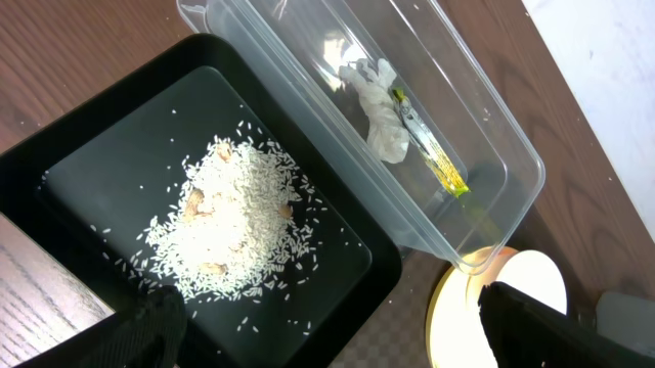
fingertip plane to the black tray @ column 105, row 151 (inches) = 6.7
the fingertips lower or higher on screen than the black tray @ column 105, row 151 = lower
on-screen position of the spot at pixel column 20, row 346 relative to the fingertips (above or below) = below
